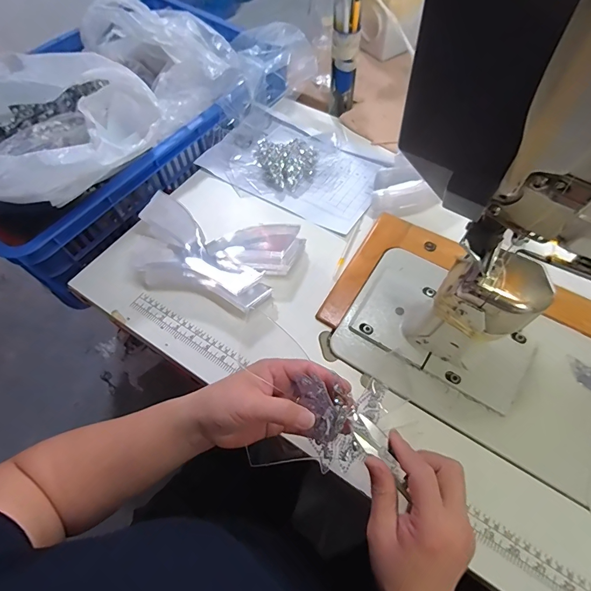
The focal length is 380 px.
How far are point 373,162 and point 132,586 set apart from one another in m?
0.61

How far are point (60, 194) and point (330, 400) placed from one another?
1.399 feet

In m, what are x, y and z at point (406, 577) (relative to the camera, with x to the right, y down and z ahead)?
(0.078, 0.198, 0.266)

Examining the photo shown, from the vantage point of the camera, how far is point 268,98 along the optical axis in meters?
0.68

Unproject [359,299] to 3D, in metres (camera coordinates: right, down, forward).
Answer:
(0.084, 0.005, 0.496)

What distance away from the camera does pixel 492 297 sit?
30.1 centimetres

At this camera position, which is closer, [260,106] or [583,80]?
[583,80]

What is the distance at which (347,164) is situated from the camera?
25.17 inches

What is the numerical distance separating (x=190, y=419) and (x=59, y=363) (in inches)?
45.64

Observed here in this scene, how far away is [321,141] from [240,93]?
0.16 metres

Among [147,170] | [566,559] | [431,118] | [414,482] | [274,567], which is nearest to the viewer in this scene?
[431,118]

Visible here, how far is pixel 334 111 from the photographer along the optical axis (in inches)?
28.10

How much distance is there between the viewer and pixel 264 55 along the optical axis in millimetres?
659

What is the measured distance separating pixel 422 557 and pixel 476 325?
188 mm

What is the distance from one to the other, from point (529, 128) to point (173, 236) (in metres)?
0.46

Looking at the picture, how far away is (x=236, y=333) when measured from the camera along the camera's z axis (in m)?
0.49

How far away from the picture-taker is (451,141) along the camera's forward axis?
0.615 feet

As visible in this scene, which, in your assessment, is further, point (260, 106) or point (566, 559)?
point (260, 106)

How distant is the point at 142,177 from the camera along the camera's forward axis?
58.5cm

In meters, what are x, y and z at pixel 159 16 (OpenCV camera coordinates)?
(-0.260, -0.533, 0.723)

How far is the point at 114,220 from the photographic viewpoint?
60.8 centimetres

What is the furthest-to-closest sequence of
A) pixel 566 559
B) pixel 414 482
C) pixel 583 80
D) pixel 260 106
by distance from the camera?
pixel 260 106 > pixel 566 559 > pixel 414 482 > pixel 583 80
